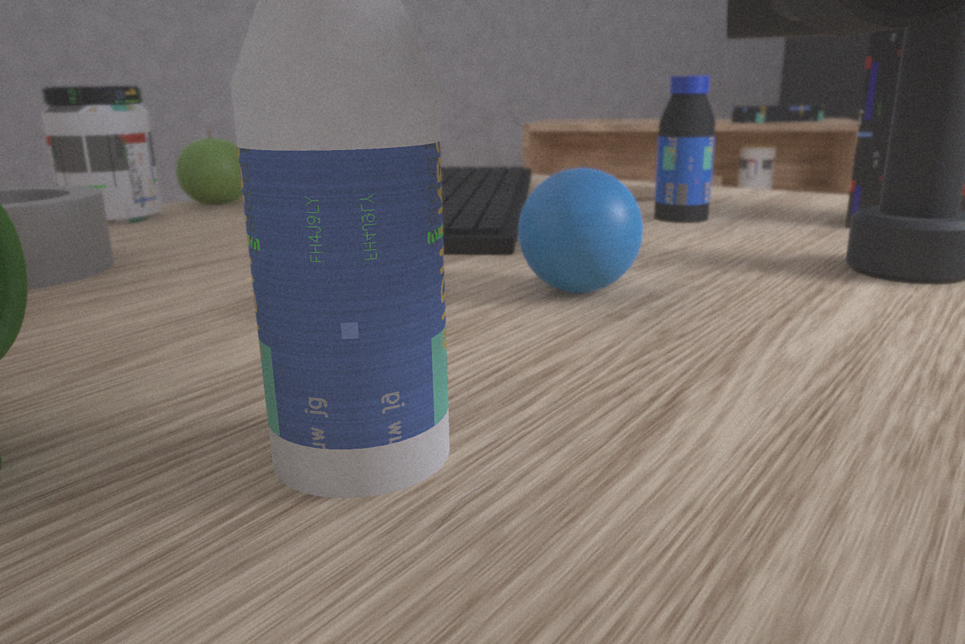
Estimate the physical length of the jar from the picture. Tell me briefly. Somewhere around 4.4 in.
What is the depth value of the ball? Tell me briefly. 14.5 in.
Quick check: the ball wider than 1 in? yes
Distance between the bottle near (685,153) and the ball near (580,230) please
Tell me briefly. It comes to 10.4 in.
